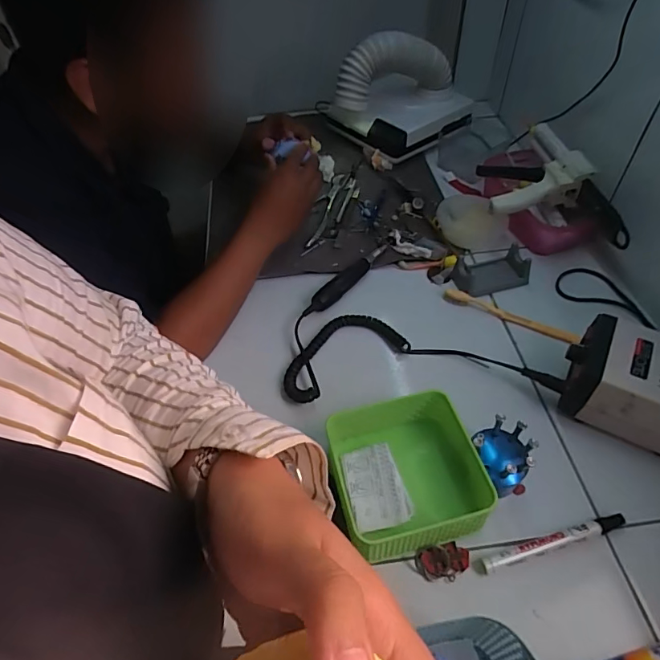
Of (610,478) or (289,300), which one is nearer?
(610,478)

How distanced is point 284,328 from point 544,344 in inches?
13.30

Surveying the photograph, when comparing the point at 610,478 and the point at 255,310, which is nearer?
the point at 610,478

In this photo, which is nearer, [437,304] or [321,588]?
[321,588]

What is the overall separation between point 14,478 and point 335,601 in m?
0.11

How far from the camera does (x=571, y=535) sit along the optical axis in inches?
17.10

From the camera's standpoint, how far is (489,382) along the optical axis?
0.56 m

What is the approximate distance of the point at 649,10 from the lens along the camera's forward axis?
0.52m

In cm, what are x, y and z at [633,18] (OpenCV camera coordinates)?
(34.8, -35.8, 53.4)

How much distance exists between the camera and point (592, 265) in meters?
0.66

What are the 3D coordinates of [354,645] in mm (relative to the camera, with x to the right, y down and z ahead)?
(7, 86, 127)

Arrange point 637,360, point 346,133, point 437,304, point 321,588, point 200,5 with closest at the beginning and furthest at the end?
point 321,588
point 637,360
point 437,304
point 200,5
point 346,133

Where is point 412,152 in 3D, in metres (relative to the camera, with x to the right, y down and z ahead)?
(0.147, -0.318, 0.831)

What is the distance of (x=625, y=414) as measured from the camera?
0.46 metres

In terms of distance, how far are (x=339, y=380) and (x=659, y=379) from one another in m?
0.34

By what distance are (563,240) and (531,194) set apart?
0.08m

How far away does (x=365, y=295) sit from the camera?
25.45 inches

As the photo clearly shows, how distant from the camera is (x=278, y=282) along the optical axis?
2.241ft

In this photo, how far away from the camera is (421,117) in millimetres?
818

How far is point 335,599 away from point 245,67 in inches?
39.97

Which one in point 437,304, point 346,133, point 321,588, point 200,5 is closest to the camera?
point 321,588

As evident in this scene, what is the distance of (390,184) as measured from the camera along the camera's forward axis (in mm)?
801

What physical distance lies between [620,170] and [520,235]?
142 millimetres
